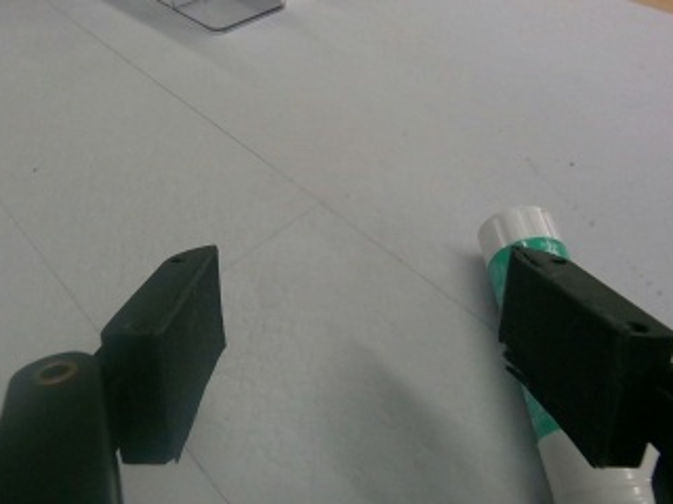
Between the spot at pixel x=335, y=196 and the spot at pixel x=255, y=435, the one closer to the camera is the spot at pixel x=255, y=435.
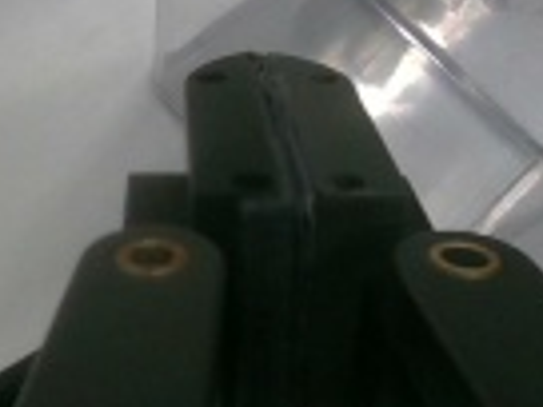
Between the spot at pixel x=401, y=325 and the spot at pixel x=265, y=121, the one closer to the camera is the spot at pixel x=401, y=325.
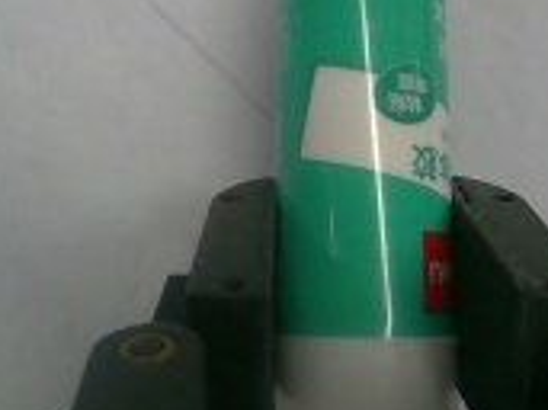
Between the spot at pixel x=395, y=27 and the spot at pixel x=485, y=164, the one closer to the camera is the spot at pixel x=395, y=27.
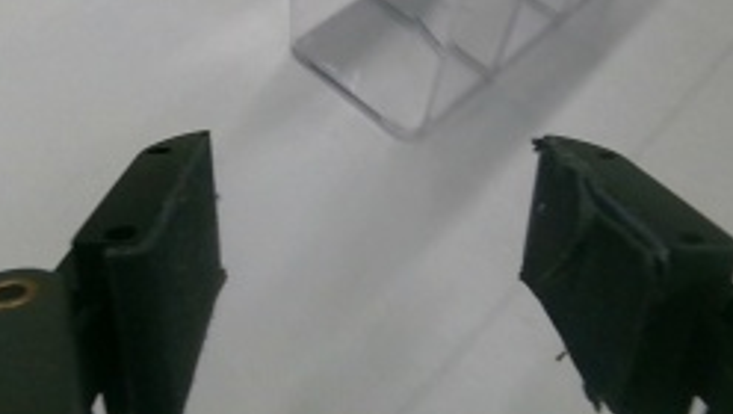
Between the spot at pixel x=39, y=211 and the spot at pixel x=628, y=341, the one closer to the camera is the spot at pixel x=628, y=341.
